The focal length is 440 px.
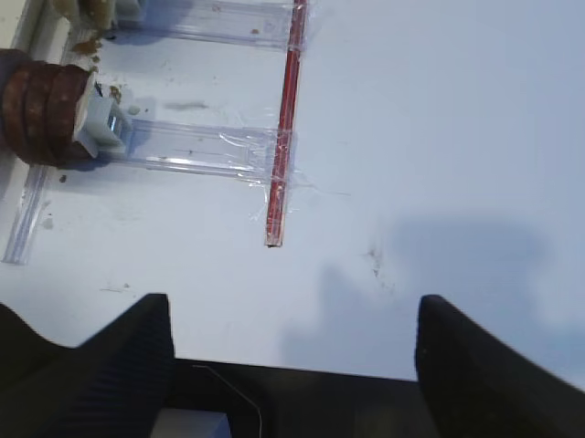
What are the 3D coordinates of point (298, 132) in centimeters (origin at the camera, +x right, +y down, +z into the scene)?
(0.2, -5.3, 32.5)

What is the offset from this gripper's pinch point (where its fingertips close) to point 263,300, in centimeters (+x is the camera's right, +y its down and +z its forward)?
(-2.0, 2.9, 17.0)

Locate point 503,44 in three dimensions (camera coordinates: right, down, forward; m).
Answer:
(0.162, -0.126, 0.351)

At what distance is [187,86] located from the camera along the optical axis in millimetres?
333

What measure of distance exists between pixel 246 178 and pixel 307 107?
0.235 ft

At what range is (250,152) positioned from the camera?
319 mm

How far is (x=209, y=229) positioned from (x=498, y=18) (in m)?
0.280

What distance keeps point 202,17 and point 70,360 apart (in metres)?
0.320

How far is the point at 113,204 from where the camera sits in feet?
1.002

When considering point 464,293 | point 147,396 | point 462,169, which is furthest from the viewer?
point 462,169

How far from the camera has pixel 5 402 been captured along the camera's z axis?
2.74 inches

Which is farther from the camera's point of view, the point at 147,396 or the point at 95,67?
the point at 95,67

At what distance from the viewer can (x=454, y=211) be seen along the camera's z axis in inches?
12.24

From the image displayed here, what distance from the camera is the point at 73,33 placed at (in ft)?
1.120

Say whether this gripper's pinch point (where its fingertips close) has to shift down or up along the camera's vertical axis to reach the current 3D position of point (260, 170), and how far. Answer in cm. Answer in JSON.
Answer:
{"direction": "up", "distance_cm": 5.8}

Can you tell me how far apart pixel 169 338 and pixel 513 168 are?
285 mm

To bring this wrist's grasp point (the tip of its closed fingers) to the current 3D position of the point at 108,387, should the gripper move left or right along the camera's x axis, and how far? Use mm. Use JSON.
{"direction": "left", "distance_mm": 34}

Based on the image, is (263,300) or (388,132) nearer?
(263,300)

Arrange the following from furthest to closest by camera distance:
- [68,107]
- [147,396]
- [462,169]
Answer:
[462,169] > [68,107] > [147,396]

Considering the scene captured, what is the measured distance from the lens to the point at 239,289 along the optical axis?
291 millimetres

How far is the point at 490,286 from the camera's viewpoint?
0.972 ft

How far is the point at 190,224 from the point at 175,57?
13.2 centimetres

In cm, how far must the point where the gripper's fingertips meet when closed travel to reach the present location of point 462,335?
4.4

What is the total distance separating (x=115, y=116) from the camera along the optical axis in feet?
0.941

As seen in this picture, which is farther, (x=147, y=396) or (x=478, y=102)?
(x=478, y=102)

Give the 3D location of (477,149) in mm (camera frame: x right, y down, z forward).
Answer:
(132, -41, 325)

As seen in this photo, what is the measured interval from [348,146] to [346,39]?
9.0cm
